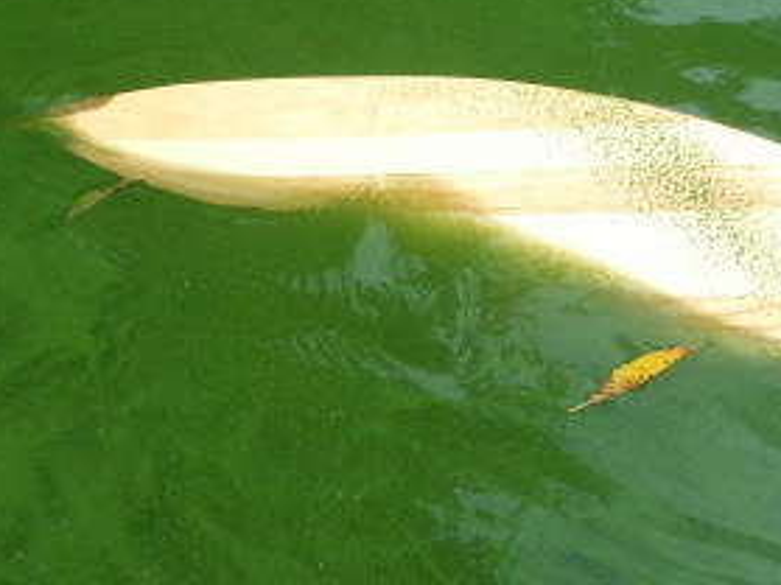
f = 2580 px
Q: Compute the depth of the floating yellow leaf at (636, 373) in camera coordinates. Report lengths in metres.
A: Looks like 1.022 metres.
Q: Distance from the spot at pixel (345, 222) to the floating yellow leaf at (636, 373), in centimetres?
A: Straight line: 14.9 centimetres.
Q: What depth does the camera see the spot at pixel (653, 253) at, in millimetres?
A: 1084 millimetres from the camera.
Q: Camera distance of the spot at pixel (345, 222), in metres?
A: The spot at pixel (345, 222) sits about 1.103 metres away.
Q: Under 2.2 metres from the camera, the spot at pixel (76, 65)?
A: yes
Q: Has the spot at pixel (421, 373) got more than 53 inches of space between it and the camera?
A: no
